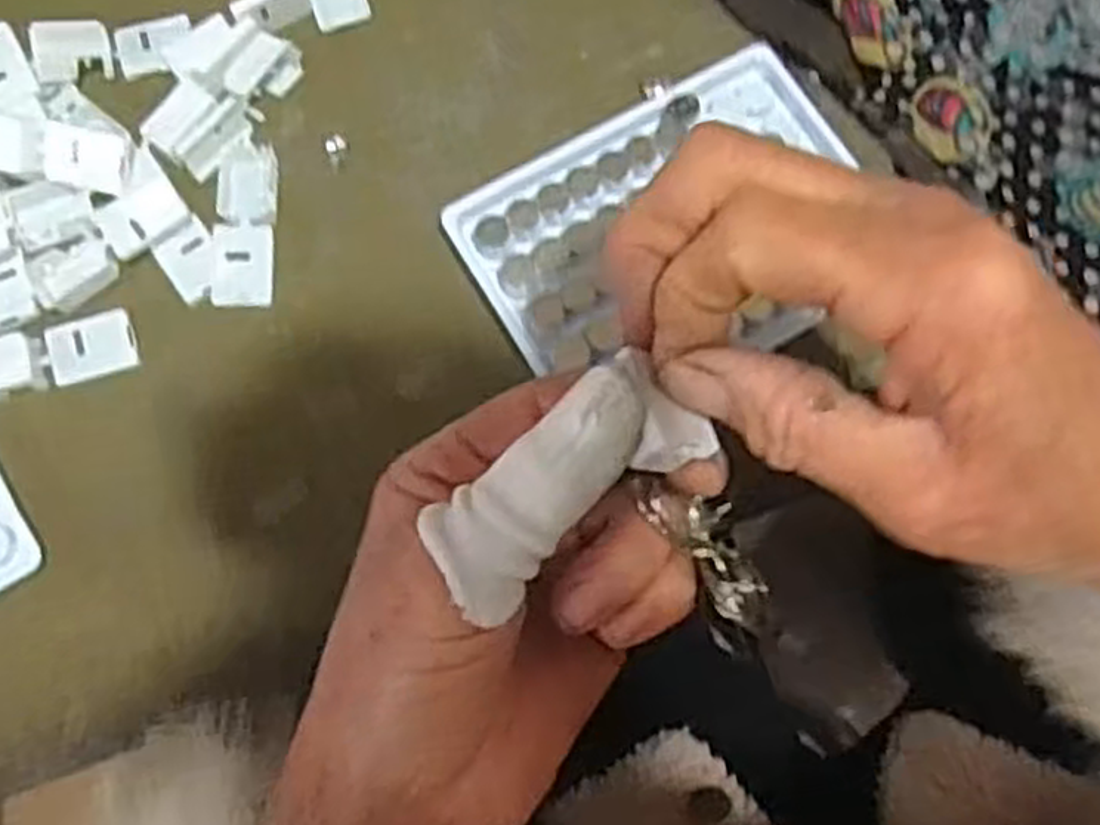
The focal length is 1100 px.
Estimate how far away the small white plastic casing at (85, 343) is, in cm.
35.2
